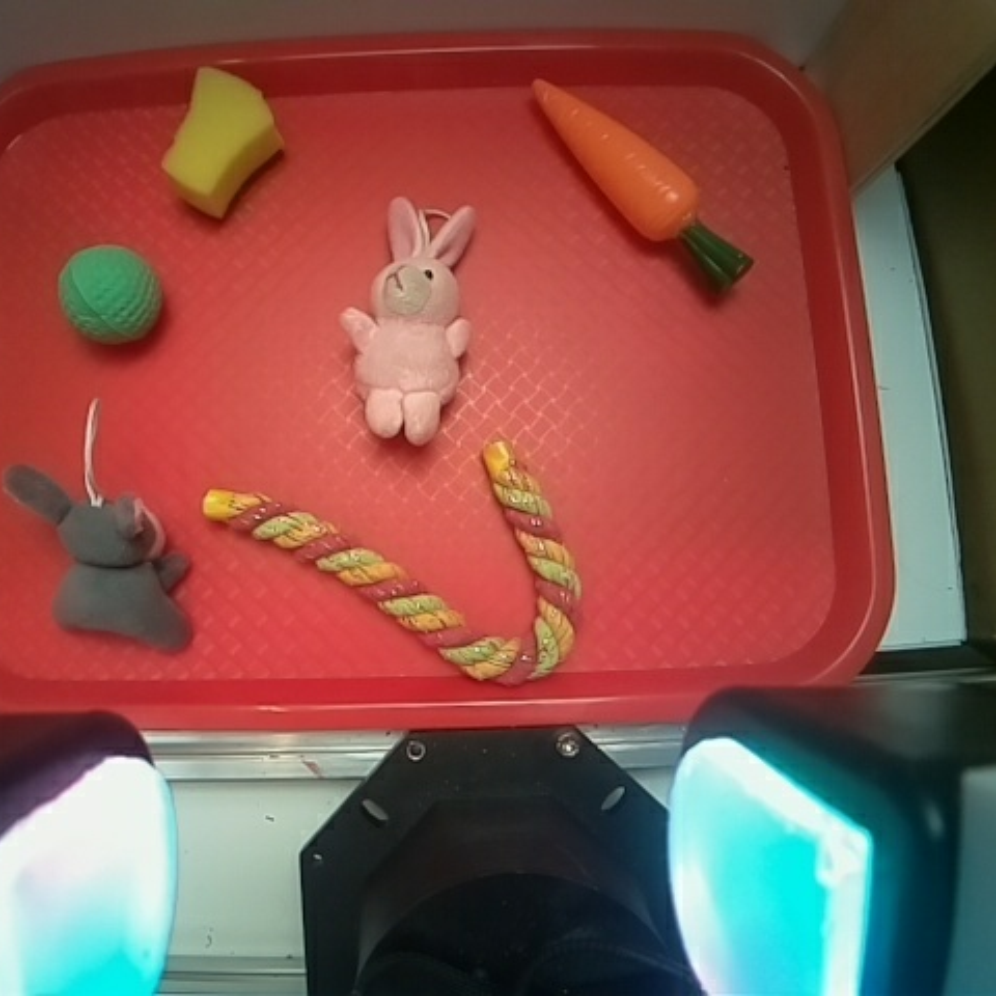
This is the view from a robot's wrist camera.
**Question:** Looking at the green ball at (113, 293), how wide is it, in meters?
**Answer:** 0.042m.

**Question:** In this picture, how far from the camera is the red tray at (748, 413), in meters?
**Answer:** 0.296m.

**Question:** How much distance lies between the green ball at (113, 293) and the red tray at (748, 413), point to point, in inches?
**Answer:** 10.9in.

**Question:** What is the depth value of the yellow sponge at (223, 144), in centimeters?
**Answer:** 29.3cm.

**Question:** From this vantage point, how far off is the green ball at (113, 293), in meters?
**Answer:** 0.279m.

